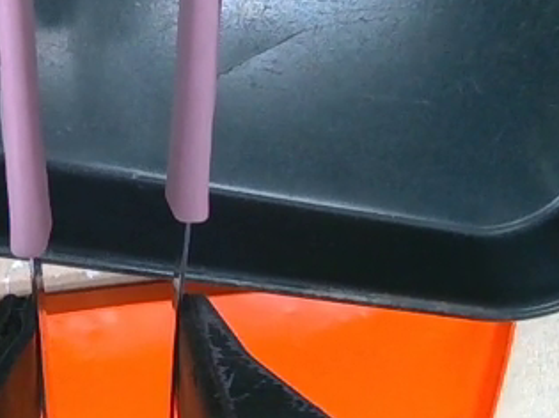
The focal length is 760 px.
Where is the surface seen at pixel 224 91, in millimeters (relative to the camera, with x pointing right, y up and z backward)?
(-15, 31, -199)

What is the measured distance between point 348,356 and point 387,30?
0.12 metres

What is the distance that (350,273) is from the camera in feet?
0.74

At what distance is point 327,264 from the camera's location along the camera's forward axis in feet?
0.73

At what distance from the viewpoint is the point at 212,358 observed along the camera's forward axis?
0.349ft

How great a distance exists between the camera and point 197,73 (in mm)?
122

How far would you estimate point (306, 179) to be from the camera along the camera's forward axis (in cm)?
22.3

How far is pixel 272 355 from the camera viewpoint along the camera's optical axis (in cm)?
26.6

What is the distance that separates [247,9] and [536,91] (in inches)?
3.34

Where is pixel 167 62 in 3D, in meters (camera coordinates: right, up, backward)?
(-0.029, 0.037, -0.191)

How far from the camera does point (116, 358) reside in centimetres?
25.4

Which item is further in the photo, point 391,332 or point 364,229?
point 391,332

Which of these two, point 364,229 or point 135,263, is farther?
point 364,229

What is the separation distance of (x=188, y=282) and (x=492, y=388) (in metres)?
0.14

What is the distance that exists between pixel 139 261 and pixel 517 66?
11.2 cm

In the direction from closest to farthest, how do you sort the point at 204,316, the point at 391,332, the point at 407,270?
the point at 204,316 → the point at 407,270 → the point at 391,332

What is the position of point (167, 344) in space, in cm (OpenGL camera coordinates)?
(-3.8, -4.5, -25.4)

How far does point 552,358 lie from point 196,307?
205 millimetres

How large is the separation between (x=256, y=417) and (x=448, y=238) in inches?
6.54

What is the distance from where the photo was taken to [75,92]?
190 millimetres

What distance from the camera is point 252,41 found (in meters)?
0.19

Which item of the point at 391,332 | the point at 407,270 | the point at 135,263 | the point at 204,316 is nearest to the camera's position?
the point at 204,316

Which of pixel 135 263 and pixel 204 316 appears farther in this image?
pixel 135 263
